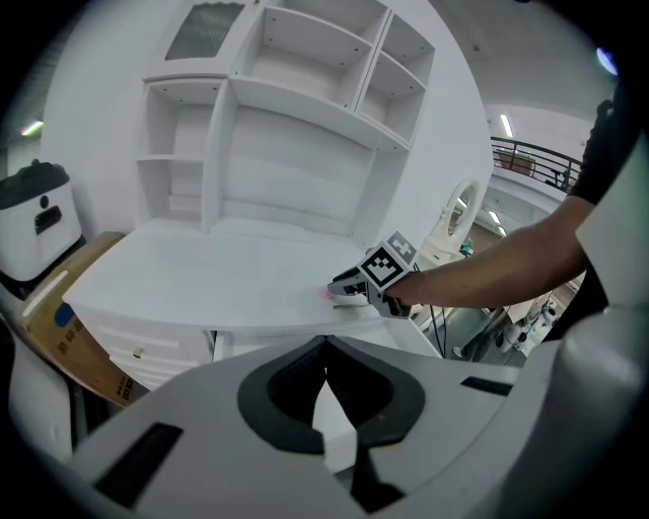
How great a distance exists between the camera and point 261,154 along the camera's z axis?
57.2cm

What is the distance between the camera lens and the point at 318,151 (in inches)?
25.04

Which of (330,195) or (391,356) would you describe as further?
(330,195)

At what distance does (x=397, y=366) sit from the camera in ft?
0.20

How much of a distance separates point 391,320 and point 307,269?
0.37m

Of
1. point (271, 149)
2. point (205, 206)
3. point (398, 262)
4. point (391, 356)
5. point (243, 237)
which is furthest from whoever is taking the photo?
point (271, 149)

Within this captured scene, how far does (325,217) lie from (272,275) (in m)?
0.53

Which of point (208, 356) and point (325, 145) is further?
point (325, 145)

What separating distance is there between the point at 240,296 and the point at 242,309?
3.7 centimetres

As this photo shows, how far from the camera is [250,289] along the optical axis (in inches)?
12.74

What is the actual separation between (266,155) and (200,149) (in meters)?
0.28

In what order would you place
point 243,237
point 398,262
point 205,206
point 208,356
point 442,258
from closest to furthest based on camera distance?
point 398,262
point 208,356
point 205,206
point 243,237
point 442,258

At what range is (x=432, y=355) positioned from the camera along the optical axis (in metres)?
0.36

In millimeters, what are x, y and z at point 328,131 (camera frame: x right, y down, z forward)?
(21, -606, 593)

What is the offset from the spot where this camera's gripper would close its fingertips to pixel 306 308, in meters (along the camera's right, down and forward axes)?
(-0.045, 0.053, 0.216)

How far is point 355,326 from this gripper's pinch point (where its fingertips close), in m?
0.41

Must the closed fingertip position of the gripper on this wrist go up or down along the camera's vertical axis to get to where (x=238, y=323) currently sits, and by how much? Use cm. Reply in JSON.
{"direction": "down", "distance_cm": 6.0}

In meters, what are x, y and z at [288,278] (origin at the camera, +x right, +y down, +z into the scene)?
(-0.093, 0.048, 0.400)

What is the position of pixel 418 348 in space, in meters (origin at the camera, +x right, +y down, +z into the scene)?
(0.303, 0.282, 0.406)

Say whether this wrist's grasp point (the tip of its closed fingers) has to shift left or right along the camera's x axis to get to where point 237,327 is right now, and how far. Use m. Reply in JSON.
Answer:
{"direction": "left", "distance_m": 0.160}

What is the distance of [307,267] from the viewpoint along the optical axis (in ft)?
1.57

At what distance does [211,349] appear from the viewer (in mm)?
248

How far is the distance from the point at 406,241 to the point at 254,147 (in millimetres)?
707

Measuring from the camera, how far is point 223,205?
2.016ft

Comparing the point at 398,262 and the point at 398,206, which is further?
the point at 398,206

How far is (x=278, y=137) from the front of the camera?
55.3 centimetres

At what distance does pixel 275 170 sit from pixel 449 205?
1440 mm
